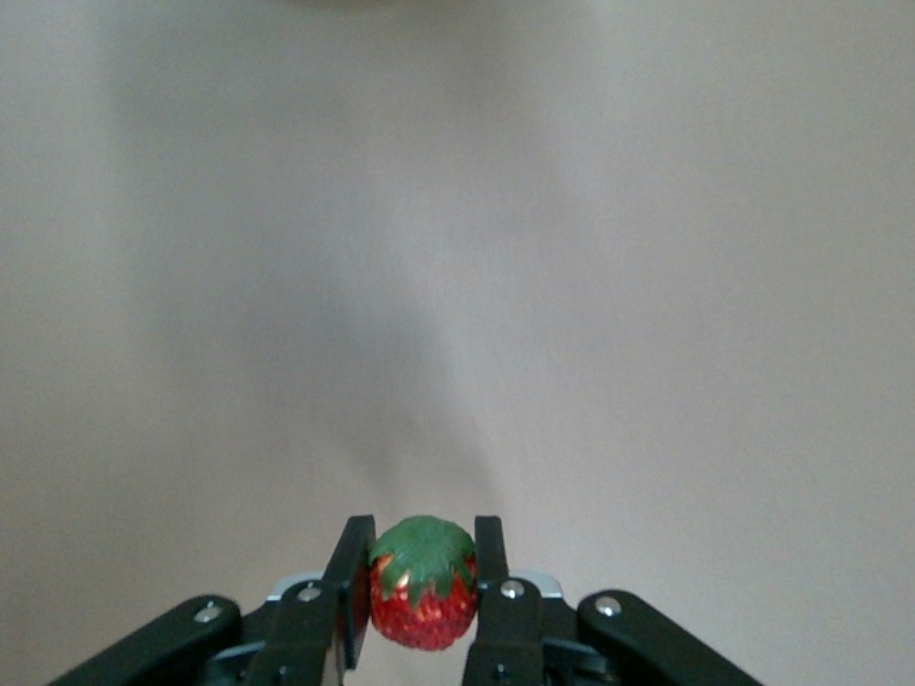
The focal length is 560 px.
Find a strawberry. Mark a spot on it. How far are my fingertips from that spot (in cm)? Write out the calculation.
Where the fingertips would meet: at (424, 546), depth ≈ 16.4 cm
Strawberry: at (423, 560), depth ≈ 12.6 cm
Ahead = object depth - fingertip depth = 12.6 - 16.4 = -3.8 cm
Right of the fingertips ≈ 0.2 cm
Down from the fingertips ≈ -1.0 cm
Total distance = √(ahead² + right² + down²) = √((-3.8)² + 0.2² + (-1.0)²) = 3.9 cm
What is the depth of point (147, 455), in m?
0.22
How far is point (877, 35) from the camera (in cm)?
28.0
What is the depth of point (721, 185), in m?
0.26
